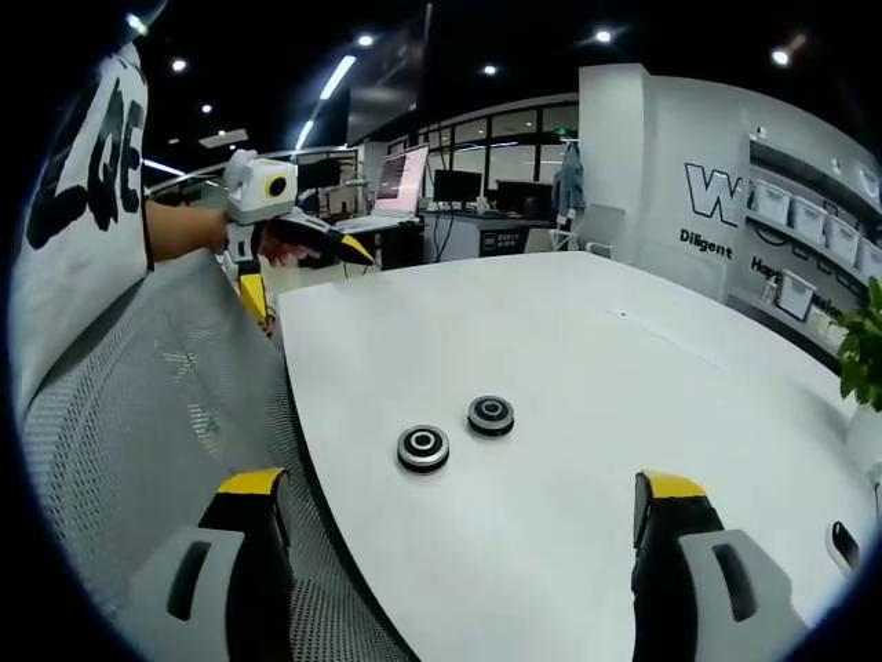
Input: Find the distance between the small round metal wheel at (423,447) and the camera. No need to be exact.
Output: around 0.22 m
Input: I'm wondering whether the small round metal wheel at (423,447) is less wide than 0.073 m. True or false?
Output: true
